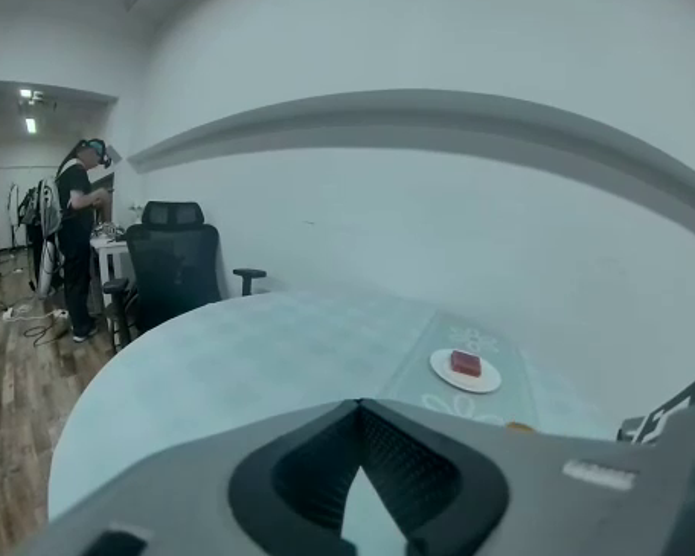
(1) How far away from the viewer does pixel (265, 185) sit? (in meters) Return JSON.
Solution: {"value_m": 1.120}
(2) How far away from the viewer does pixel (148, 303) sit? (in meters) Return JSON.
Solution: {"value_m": 1.012}
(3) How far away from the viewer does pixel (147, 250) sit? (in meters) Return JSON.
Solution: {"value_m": 1.017}
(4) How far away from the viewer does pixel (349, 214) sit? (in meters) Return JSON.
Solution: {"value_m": 0.955}
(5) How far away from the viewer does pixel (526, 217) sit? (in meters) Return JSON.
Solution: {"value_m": 0.677}
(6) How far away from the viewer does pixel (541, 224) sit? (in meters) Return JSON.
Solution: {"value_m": 0.658}
